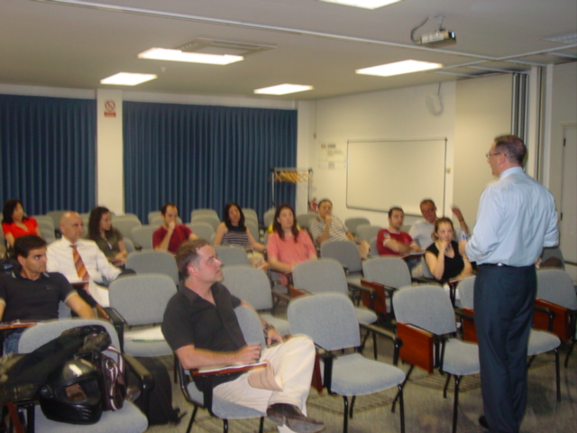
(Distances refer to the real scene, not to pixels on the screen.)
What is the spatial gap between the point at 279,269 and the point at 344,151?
6.05 meters

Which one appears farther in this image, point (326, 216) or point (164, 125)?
point (164, 125)

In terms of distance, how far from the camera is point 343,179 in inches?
452

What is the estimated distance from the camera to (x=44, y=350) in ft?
9.40

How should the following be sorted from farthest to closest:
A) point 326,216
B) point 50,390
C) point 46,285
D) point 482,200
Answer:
1. point 326,216
2. point 46,285
3. point 482,200
4. point 50,390

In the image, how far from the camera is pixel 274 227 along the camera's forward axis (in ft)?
20.0

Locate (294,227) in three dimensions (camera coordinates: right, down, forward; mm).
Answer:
(60, 116, 6086)

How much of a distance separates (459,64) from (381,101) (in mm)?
2977

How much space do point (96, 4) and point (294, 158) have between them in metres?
8.24

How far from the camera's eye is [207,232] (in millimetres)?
7836

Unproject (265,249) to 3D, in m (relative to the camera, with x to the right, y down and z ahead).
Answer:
(-0.27, 0.39, 6.90)

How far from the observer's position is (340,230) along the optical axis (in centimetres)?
753

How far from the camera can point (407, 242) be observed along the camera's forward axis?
6504 millimetres

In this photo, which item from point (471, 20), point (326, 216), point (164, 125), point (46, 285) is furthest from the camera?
point (164, 125)

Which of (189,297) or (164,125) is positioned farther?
(164,125)

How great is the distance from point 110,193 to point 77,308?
7.15 meters

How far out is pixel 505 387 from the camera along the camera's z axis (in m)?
3.34

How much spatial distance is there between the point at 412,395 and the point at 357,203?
23.0ft

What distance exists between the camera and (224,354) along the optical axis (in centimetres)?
314

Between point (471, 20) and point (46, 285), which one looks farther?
point (471, 20)

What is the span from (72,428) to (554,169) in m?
6.74

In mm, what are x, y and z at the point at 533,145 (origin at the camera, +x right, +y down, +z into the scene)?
(3190, -922, 7684)

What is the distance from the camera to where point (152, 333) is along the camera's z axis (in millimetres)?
4000
